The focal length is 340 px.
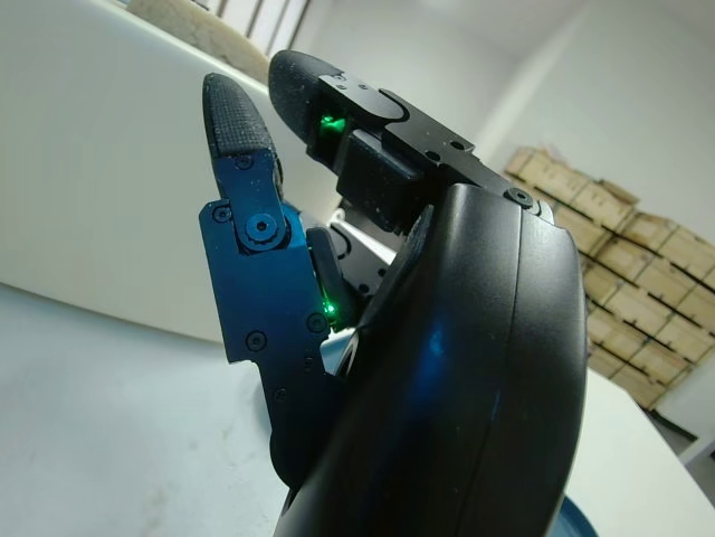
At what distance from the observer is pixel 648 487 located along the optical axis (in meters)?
0.377

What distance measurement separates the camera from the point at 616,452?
41.2 centimetres

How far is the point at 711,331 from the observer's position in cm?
269.1

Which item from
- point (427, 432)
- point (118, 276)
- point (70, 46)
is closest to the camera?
point (427, 432)

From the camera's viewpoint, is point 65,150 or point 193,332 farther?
point 193,332

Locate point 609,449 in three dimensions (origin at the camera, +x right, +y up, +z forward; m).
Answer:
(0.327, -0.231, 0.409)

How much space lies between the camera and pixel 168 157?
17.0 centimetres

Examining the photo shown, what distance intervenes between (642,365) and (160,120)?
4.027 meters

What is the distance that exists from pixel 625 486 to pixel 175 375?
18.69 inches

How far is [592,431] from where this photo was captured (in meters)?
0.430

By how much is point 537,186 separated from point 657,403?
2.267 meters

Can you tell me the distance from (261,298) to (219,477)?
15.1cm

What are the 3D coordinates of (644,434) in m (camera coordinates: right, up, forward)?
(0.453, -0.261, 0.496)

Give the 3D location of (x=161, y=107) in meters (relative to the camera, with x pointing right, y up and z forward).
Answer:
(-0.087, 0.073, 0.159)

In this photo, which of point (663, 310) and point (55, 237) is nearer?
point (55, 237)

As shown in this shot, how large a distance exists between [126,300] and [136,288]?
0.038 ft

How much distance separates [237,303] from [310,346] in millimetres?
18

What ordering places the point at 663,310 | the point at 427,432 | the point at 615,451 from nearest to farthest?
1. the point at 427,432
2. the point at 615,451
3. the point at 663,310

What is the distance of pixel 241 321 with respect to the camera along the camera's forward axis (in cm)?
7.0

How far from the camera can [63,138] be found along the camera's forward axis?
159mm

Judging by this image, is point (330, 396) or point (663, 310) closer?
point (330, 396)

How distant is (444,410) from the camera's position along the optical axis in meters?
0.048

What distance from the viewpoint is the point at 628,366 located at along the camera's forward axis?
299.8 centimetres
